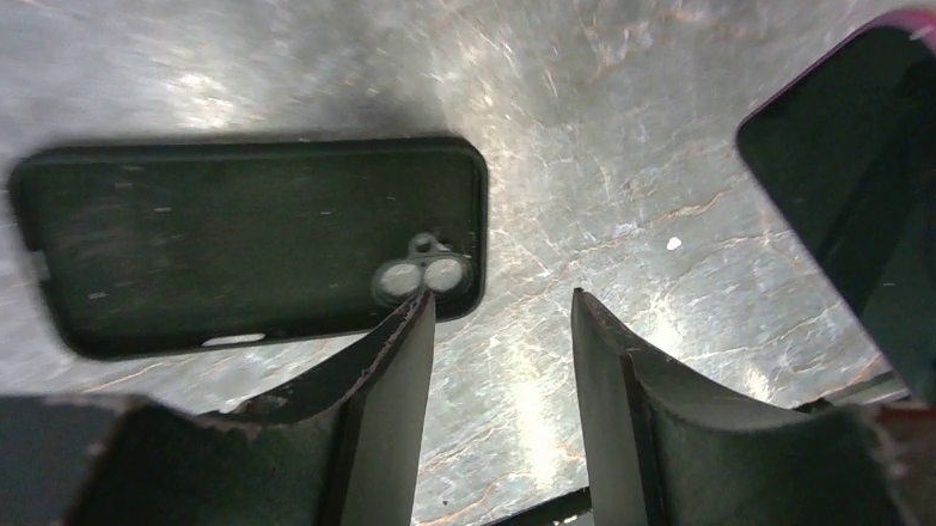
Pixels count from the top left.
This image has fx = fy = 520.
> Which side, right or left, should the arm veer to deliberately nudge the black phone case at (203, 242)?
left
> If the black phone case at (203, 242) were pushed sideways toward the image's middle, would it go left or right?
right
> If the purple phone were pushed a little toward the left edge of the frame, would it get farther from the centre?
no
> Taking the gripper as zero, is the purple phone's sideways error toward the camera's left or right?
right
